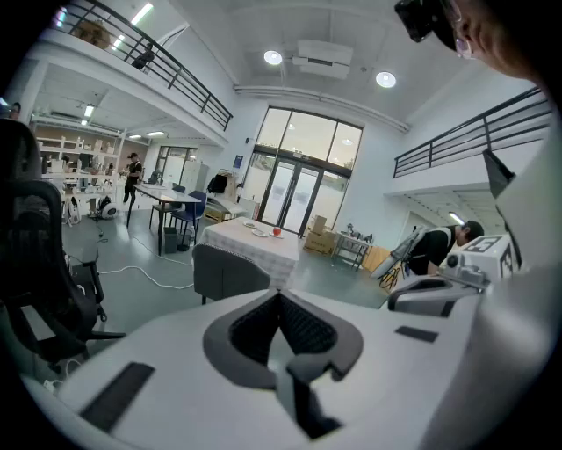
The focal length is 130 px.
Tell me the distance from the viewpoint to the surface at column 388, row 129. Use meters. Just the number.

3.21

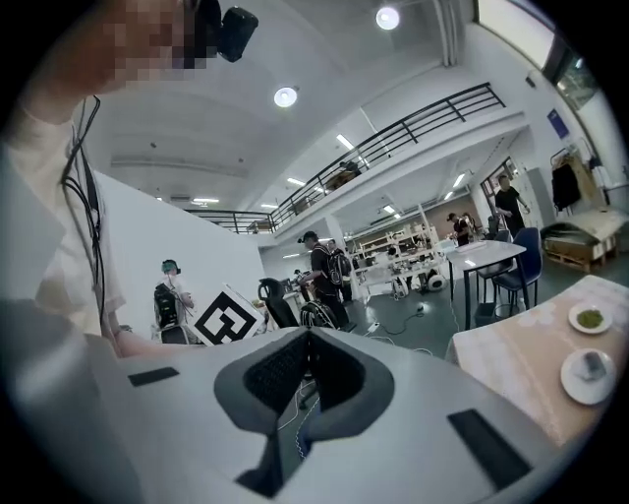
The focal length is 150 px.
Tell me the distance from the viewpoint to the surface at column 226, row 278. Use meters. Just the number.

2.31

